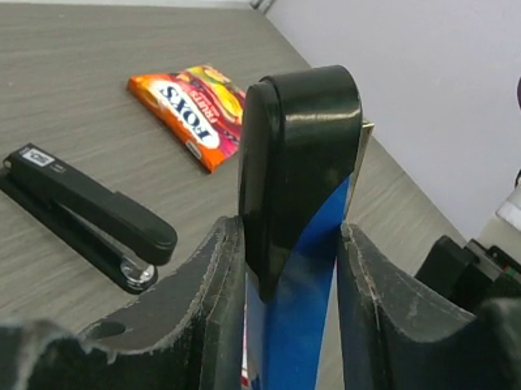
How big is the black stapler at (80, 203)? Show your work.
Real size ≈ 14.0 cm
Edge pixels: (14, 151), (157, 265)
Size in the image = sqrt((157 - 14)^2 + (265 - 151)^2) = 183 px
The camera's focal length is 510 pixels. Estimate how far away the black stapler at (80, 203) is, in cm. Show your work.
Distance from the camera = focal length * real size / size in the image = 510 * 14.0 / 183 = 39.0 cm
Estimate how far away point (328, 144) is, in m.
0.121
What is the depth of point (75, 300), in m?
0.380
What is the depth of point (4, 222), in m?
0.385
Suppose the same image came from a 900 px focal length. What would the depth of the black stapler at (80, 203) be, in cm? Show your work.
Distance from the camera = focal length * real size / size in the image = 900 * 14.0 / 183 = 68.9 cm
